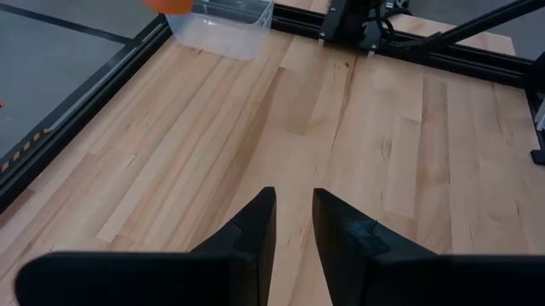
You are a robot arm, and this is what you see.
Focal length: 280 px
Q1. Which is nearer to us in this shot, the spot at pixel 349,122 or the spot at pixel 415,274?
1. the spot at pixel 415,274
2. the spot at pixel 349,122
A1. 1

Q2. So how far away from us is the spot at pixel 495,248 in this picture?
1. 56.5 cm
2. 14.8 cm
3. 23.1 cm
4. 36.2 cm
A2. 4

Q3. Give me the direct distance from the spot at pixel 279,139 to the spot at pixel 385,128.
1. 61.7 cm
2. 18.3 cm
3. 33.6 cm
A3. 2

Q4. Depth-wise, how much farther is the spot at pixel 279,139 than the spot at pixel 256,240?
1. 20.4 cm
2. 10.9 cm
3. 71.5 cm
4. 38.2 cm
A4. 4

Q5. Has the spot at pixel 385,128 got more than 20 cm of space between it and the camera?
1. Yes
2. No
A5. 1

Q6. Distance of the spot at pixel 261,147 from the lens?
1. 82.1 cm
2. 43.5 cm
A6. 2

